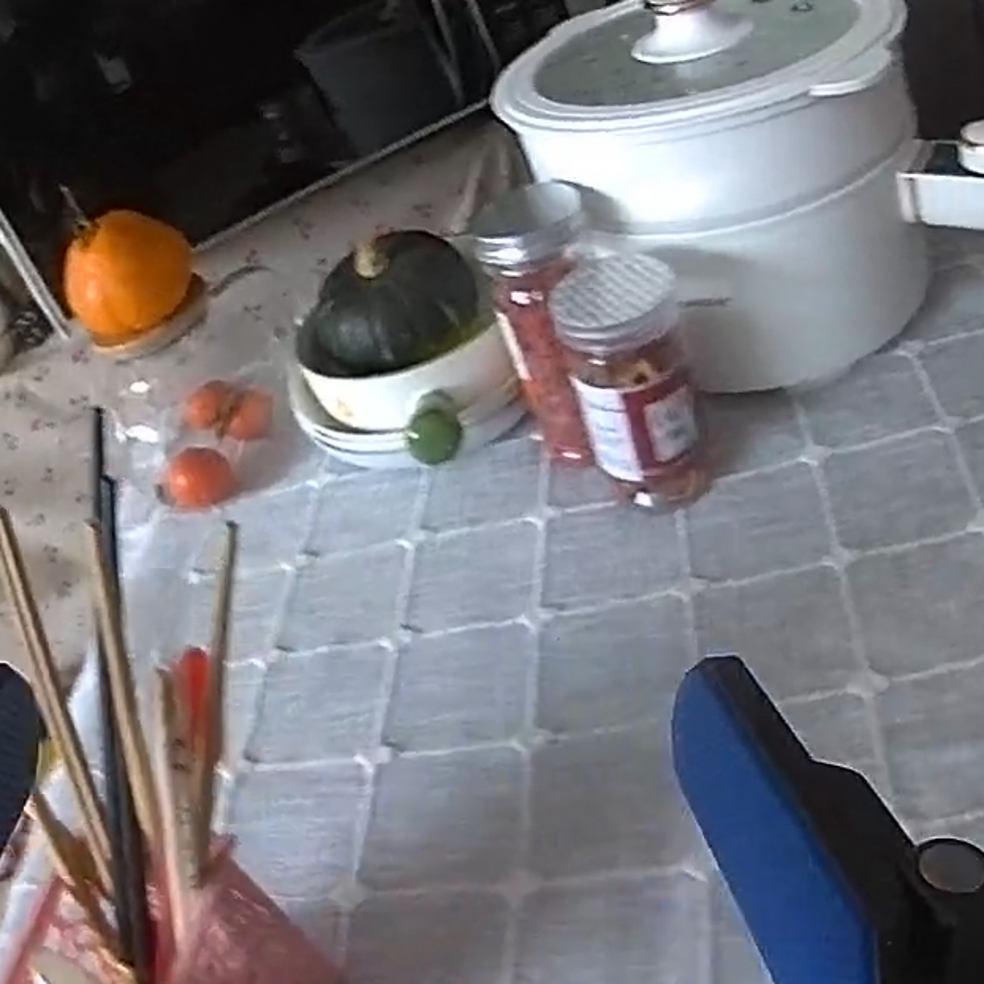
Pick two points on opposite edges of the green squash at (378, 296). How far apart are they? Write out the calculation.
Physical span: about 7.7 cm
Endpoints: (357, 248), (409, 366)
Apparent span = sqrt((409 - 357)^2 + (366 - 248)^2) = 129 px
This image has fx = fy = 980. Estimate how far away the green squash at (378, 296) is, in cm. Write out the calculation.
Distance from the camera = focal length * physical span / apparent span = 980 * 7.7 / 129 = 58.5 cm
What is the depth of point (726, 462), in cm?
47.7
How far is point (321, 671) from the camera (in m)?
0.48
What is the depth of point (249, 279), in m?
0.67
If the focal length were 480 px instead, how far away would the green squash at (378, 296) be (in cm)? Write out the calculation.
Distance from the camera = focal length * physical span / apparent span = 480 * 7.7 / 129 = 28.7 cm
